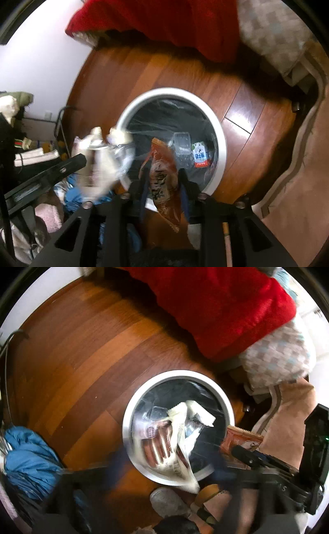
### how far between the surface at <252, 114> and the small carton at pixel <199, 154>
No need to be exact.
10 inches

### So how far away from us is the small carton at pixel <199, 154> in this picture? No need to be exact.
17 inches

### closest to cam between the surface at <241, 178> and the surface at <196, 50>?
the surface at <241, 178>

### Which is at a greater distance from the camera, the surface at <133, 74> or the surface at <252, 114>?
the surface at <133, 74>

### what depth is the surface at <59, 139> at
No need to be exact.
42 inches

